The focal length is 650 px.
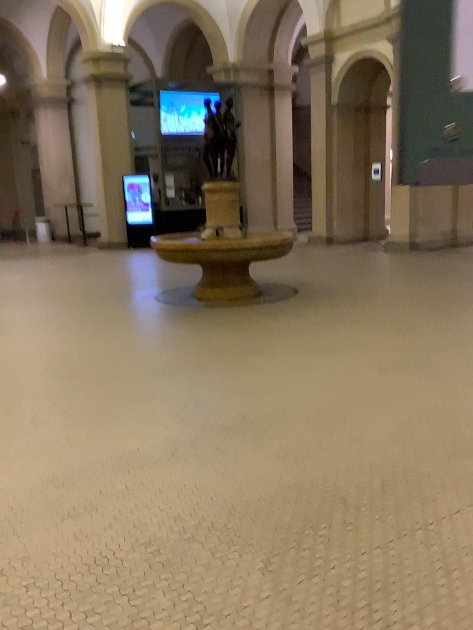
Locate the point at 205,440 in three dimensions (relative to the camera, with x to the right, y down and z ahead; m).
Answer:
(-0.18, 0.72, 3.70)

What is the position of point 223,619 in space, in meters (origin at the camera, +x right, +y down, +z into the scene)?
(-0.04, 1.02, 2.14)

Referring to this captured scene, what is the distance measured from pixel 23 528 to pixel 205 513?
31.1 inches

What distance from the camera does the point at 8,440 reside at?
3.78 m

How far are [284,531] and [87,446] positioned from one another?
1444mm

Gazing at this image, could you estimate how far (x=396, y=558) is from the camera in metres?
2.44

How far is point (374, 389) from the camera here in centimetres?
447

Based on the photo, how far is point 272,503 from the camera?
2.92 m

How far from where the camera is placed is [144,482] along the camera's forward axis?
10.4 ft

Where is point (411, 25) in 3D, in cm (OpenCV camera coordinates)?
(17, -28, 63)

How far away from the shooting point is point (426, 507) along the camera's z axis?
9.27 feet

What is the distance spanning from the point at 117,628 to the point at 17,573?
0.56 metres

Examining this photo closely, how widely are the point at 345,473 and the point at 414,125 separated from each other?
9.08ft

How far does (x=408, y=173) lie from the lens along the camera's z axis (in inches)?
25.3

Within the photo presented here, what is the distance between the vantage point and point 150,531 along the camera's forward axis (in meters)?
2.71

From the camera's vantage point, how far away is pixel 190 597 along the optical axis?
225cm

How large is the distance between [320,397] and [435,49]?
3.83m
